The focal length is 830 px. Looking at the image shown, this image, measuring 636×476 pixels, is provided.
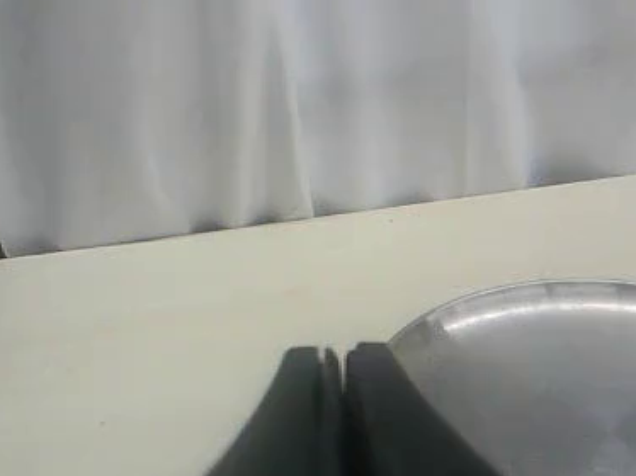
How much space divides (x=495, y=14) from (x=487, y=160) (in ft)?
0.40

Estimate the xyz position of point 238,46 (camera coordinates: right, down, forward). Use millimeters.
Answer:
(-59, -142, 621)

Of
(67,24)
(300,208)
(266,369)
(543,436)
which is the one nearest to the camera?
(543,436)

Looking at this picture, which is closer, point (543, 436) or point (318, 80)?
point (543, 436)

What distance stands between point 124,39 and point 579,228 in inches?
14.50

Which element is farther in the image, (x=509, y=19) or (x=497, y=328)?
(x=509, y=19)

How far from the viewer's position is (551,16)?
65.3 cm

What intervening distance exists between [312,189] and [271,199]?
0.04 meters

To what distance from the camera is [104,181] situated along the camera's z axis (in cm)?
66.3

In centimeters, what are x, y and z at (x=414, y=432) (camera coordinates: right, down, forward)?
(1.0, 2.1, 9.0)

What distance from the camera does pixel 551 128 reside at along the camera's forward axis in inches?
27.44

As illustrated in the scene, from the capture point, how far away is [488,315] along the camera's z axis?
1.702ft

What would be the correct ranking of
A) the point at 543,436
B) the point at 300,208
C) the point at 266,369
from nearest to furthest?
the point at 543,436 → the point at 266,369 → the point at 300,208

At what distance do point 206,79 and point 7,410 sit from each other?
27.7cm

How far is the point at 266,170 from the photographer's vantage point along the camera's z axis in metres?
0.68

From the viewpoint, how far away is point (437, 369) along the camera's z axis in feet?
1.57

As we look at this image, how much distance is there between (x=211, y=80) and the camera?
63.5 centimetres

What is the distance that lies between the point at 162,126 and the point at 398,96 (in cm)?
18.7

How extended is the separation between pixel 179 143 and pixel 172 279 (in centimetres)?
10.9

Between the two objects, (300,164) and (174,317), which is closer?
(174,317)

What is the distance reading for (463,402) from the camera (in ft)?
1.48

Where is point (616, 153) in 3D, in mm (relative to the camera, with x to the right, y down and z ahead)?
(256, -72, 715)

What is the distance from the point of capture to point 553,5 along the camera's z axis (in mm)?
649
